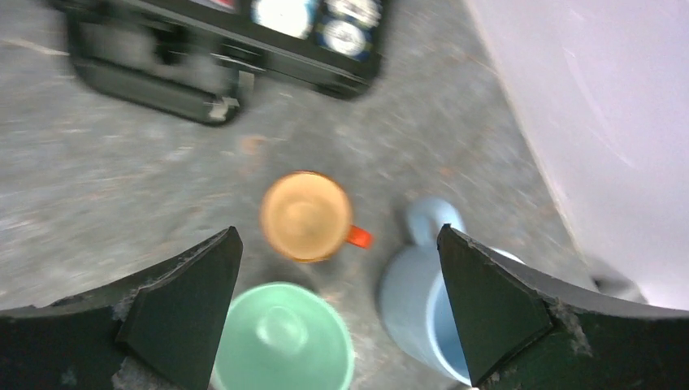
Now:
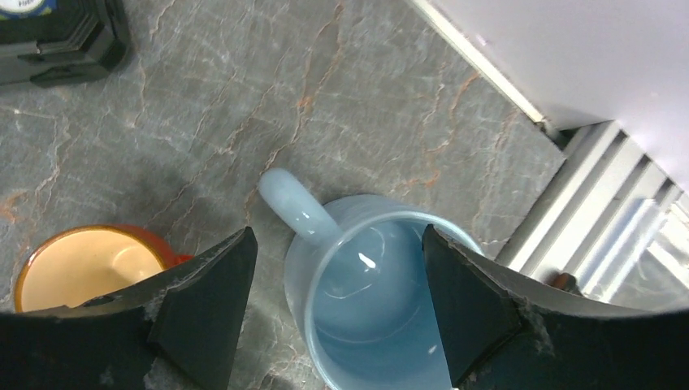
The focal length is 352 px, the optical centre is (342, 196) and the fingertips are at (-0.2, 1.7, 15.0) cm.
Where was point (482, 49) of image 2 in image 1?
[561, 200]
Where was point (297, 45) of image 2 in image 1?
[455, 137]
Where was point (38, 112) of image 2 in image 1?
[297, 101]
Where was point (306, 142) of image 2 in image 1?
[436, 196]
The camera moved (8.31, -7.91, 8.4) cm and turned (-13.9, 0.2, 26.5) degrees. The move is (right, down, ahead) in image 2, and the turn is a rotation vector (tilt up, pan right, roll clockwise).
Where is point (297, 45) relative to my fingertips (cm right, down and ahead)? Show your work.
Match in image 1: (455, 137)
Lens distortion: small
Corrected for the turn = (455, 137) rotated by (13.9, -0.2, -26.5) degrees = (402, -3)
Disparity in x = 402 - 297 = 105 px
Pixels from centre = 402 - 342 = 60 px
Depth = (focal length * move right - pixels from centre * move ahead) / disparity = (352 * 8.31 - 60 * 8.4) / 105 = (2925.12 - 504) / 105 = 2421.12 / 105 = 23.1 cm
Right of the camera = (x - centre x) * depth / focal length = (297 - 342) * 23.1 / 352 = -3.0 cm
Down from the camera = (y - centre y) * depth / focal length = (45 - 196) * 23.1 / 352 = -9.9 cm
From the fingertips = (right, down, depth) - fingertips = (-3.0, -9.9, 23.1) - (-0.2, 1.7, 15.0) = (-2.8, -11.6, 8.1) cm
Between the fingers? no
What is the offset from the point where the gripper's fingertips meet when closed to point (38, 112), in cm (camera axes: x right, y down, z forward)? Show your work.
Match in image 1: (297, 101)
Lens distortion: small
Corrected for the turn = (297, 101) rotated by (13.9, -0.2, -26.5) degrees = (230, 39)
Disparity in x = 230 - 38 = 192 px
Pixels from centre = 230 - 342 = -112 px
Depth = (focal length * move right - pixels from centre * move ahead) / disparity = (352 * 8.31 - (-112) * 8.4) / 192 = (2925.12 - (-940.8)) / 192 = 3865.92 / 192 = 20.1 cm
Right of the camera: about -17.6 cm
Down from the camera: about -4.9 cm
From the fingertips = (right, down, depth) - fingertips = (-17.6, -4.9, 20.1) - (-0.2, 1.7, 15.0) = (-17.4, -6.6, 5.1) cm
Between the fingers? no
